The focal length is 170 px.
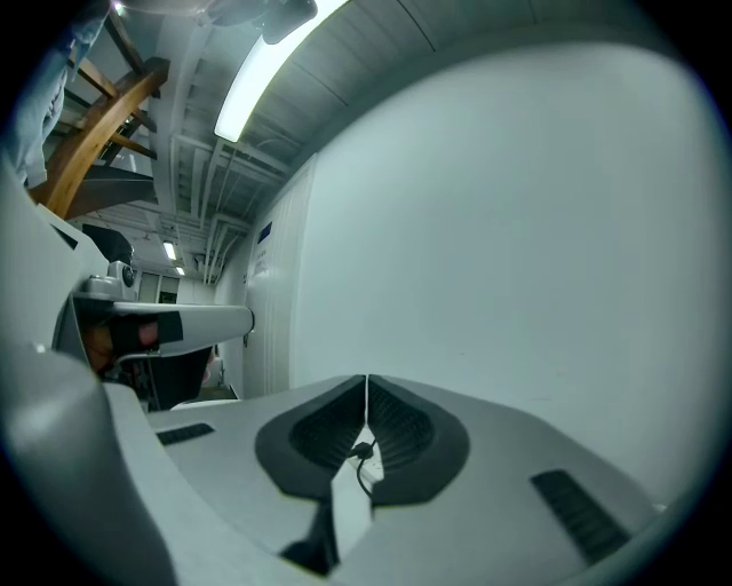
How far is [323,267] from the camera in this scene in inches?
23.25

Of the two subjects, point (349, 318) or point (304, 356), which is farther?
point (304, 356)

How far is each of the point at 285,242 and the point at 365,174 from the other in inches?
20.77

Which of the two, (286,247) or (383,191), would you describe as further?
(286,247)

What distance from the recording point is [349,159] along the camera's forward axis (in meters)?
0.609

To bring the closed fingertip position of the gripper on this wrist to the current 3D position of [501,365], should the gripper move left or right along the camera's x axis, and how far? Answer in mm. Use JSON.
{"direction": "right", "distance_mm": 239}

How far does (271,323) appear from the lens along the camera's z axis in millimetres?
795

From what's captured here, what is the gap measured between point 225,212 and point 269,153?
0.748 m

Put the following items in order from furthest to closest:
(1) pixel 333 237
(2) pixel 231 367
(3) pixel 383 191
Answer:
(2) pixel 231 367 > (1) pixel 333 237 > (3) pixel 383 191

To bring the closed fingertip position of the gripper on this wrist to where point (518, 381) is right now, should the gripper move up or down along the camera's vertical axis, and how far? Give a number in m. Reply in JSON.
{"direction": "down", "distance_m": 0.100}

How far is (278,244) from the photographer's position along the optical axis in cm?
87.3

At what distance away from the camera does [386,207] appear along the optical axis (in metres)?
0.453

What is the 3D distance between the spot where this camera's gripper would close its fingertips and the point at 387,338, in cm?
30.1

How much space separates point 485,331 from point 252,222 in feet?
6.294

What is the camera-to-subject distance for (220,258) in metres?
1.948

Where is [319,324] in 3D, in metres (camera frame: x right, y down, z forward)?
(-0.159, 0.110, 0.561)

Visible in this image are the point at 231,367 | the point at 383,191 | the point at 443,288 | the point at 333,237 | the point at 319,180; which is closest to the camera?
the point at 443,288

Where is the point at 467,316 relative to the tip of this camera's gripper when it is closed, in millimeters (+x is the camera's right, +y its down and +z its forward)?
(193, -7, 188)

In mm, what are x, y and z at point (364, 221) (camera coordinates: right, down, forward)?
(-9, -212, 499)

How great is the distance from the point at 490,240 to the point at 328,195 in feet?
2.018

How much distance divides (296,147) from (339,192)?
0.874m

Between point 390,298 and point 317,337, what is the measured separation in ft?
0.997

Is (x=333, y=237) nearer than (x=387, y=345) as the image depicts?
No

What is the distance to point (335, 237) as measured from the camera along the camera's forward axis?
1.877 feet

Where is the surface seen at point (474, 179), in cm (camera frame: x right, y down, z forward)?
(23.8, -25.1, 31.0)

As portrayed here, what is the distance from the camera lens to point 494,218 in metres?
0.279

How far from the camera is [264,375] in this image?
31.72 inches
